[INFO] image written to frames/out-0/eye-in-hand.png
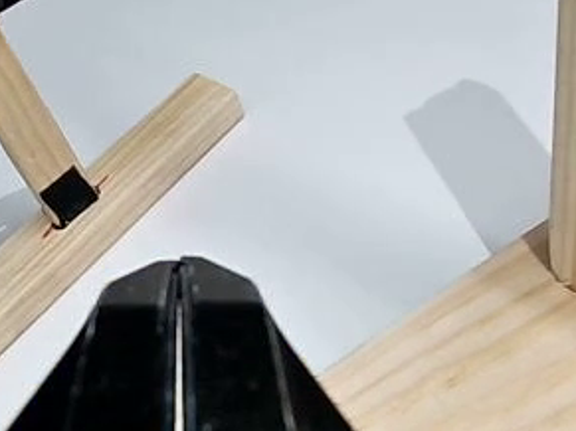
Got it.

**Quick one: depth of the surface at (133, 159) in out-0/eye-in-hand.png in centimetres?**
The depth of the surface at (133, 159) in out-0/eye-in-hand.png is 29.6 centimetres.

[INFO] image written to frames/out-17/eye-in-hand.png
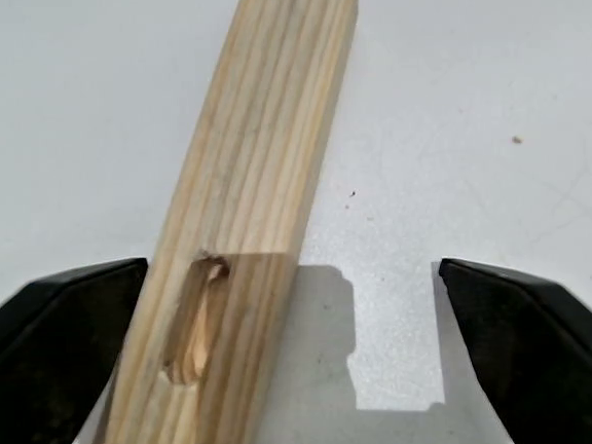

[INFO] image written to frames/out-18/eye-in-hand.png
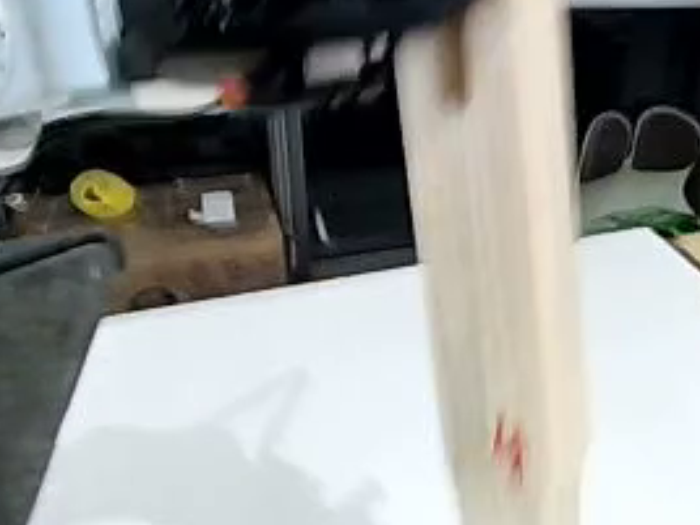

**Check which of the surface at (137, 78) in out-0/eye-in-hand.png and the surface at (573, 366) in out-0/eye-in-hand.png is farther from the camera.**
Looking at the surface at (137, 78) in out-0/eye-in-hand.png and the surface at (573, 366) in out-0/eye-in-hand.png, the one further back is the surface at (137, 78) in out-0/eye-in-hand.png.

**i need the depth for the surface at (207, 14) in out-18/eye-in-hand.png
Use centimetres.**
The camera depth at the surface at (207, 14) in out-18/eye-in-hand.png is 22.8 centimetres.

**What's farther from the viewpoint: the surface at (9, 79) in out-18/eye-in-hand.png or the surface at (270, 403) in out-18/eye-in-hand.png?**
Given the surface at (9, 79) in out-18/eye-in-hand.png and the surface at (270, 403) in out-18/eye-in-hand.png, the farther one from the lens is the surface at (270, 403) in out-18/eye-in-hand.png.

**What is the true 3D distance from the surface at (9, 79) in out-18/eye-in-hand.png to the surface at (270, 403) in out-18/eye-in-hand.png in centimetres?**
The direct distance between the surface at (9, 79) in out-18/eye-in-hand.png and the surface at (270, 403) in out-18/eye-in-hand.png works out to 34.3 centimetres.

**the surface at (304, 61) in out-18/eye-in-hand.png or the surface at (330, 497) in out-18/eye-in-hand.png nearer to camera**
Between the surface at (330, 497) in out-18/eye-in-hand.png and the surface at (304, 61) in out-18/eye-in-hand.png, the nearer to the camera turns out to be the surface at (304, 61) in out-18/eye-in-hand.png.

